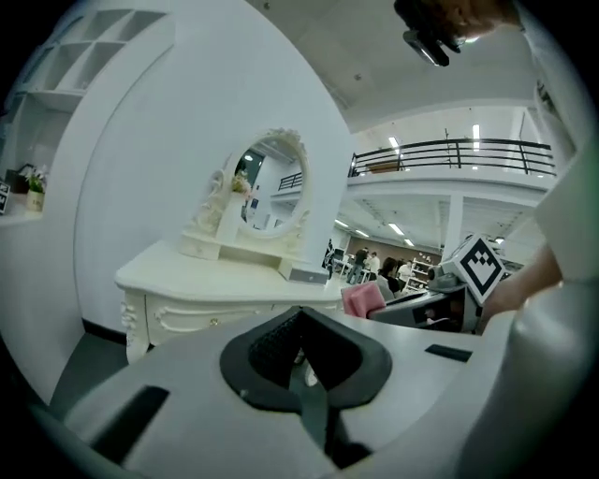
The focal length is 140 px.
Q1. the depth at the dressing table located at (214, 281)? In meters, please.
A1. 0.401 m or so.

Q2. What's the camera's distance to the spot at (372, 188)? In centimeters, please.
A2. Roughly 266.0 cm from the viewpoint.

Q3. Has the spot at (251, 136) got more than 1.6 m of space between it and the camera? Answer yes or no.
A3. no

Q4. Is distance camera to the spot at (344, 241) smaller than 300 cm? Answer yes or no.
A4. no

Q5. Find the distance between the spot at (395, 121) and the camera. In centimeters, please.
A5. The camera is 266.5 cm from the spot at (395, 121).

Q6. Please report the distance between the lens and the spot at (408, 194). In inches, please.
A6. It's 80.8 in away.

